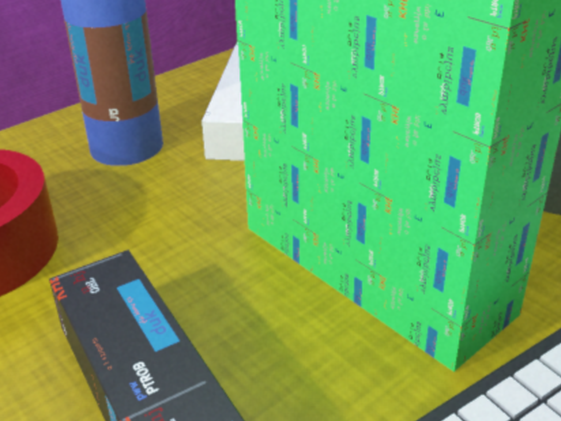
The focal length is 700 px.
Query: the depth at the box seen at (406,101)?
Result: approx. 12.5 inches
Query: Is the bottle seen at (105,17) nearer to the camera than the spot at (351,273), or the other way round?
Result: the spot at (351,273)
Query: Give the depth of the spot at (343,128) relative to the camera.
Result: approx. 14.1 inches
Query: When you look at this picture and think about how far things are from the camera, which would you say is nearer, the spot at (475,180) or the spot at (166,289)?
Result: the spot at (475,180)
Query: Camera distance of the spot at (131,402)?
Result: approx. 12.3 inches
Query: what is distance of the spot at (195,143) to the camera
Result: approx. 22.4 inches
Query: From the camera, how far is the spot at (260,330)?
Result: approx. 15.7 inches
